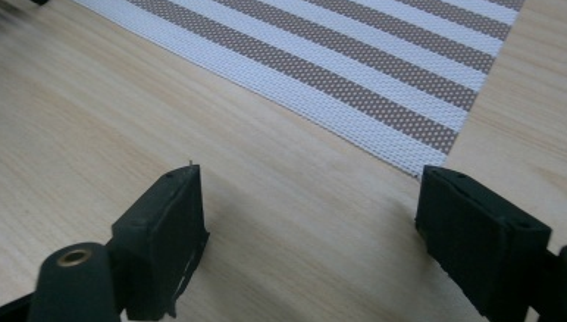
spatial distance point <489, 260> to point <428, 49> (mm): 106
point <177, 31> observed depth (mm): 149
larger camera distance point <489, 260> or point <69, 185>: point <69, 185>
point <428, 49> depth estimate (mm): 141
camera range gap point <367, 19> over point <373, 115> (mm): 24
